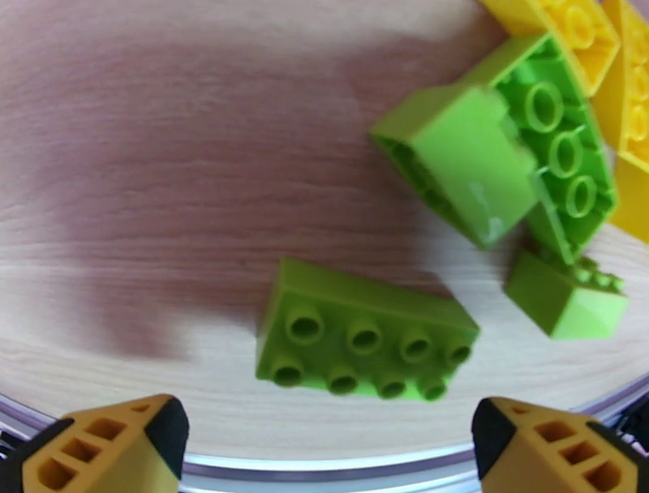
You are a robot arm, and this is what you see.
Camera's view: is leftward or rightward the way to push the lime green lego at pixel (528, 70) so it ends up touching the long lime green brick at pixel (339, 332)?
leftward
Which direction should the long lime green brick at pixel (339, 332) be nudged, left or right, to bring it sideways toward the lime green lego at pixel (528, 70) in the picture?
right
